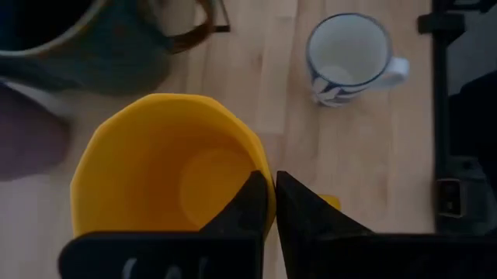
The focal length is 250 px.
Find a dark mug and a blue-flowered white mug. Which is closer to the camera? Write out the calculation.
Dark mug: pixel (106, 58), depth ≈ 16.2 cm
Blue-flowered white mug: pixel (352, 64), depth ≈ 26.3 cm
Comparison: 16.2 < 26.3
Closer: dark mug
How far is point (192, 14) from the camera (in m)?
0.41
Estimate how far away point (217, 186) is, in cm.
16.4
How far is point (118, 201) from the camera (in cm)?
12.6
